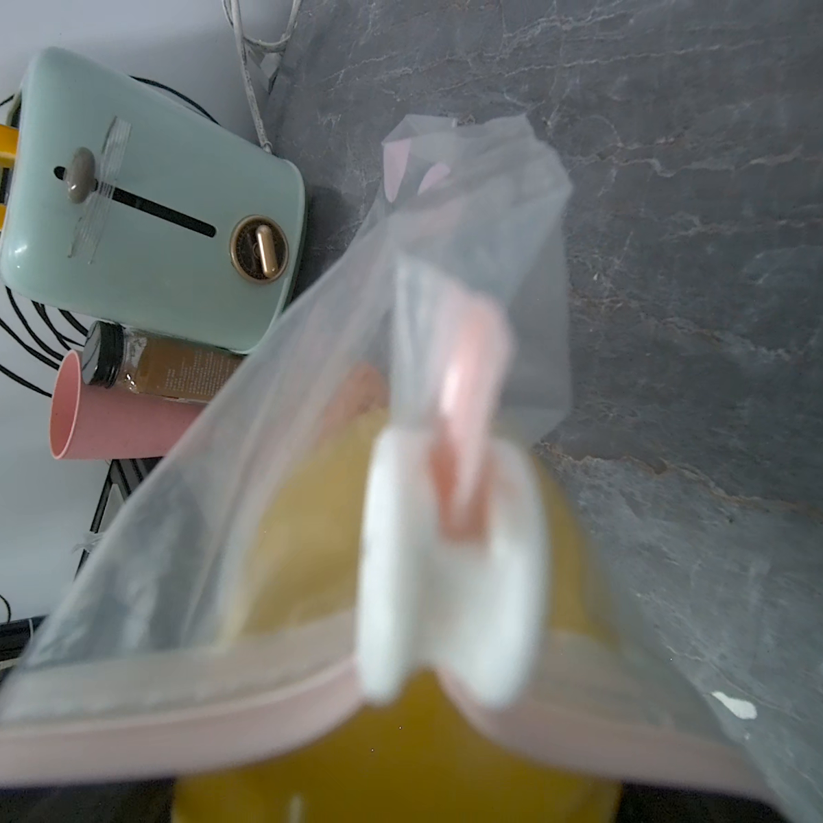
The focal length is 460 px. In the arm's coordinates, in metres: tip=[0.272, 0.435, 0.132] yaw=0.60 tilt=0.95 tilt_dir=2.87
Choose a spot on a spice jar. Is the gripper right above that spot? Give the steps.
Spice jar: at (159, 368)
Spot straight below the gripper: (601, 598)
Offset right in the image ≈ -0.268 m
Offset up in the image ≈ 0.122 m
Image right, in the arm's axes = (cos(yaw), sin(yaw)) = (cos(0.60), sin(0.60)) = (0.825, 0.565)
Image up, in the arm's axes = (-sin(yaw), cos(yaw)) = (-0.565, 0.825)
Move = offset right × image right + offset up × image up = -0.268 × (0.825, 0.565) + 0.122 × (-0.565, 0.825) = (-0.290, -0.051) m
Goal = tip + move = (0.272, 0.435) + (-0.290, -0.051) = (-0.018, 0.384) m
Length of the move = √((-0.290)² + (-0.051)²) = 0.294 m
Lined up (within 0.02 m)? 0.294 ≥ 0.02, so no
